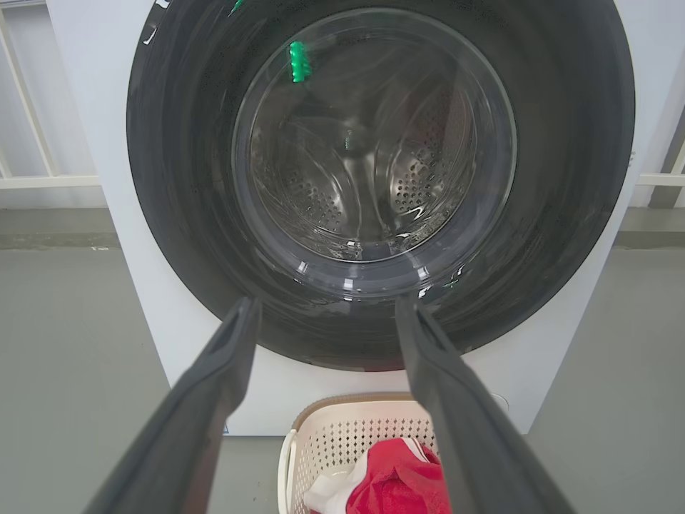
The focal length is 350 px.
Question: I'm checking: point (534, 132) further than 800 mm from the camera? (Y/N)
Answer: N

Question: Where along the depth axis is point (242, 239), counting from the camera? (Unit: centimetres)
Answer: It's about 41.3 cm away.

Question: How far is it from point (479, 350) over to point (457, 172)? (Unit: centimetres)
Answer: Roughly 25.9 cm.

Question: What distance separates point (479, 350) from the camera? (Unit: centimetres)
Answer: I'd estimate 50.3 cm.

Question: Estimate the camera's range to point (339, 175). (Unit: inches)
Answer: I'd estimate 17.1 in.

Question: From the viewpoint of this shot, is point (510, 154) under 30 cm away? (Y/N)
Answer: N

